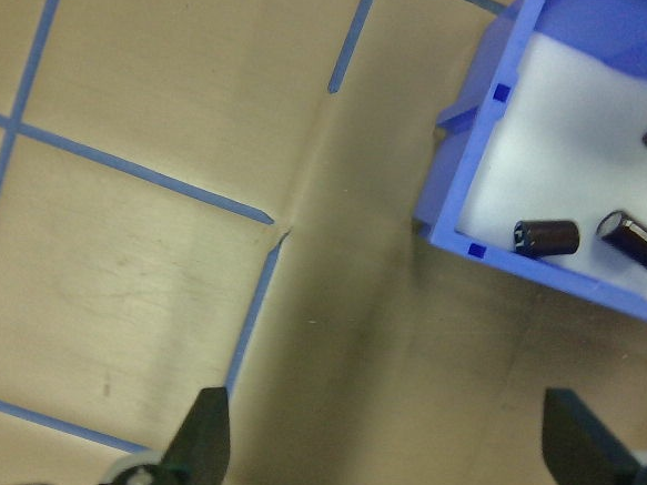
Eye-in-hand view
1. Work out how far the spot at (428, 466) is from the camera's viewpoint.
47.4 centimeters
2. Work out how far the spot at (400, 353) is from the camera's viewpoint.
46.2 centimeters
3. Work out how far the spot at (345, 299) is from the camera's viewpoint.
45.5 centimeters
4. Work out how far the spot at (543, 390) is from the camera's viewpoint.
46.6 centimeters
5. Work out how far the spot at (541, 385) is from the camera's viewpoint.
46.6 centimeters
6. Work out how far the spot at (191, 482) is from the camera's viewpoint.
10.9 centimeters
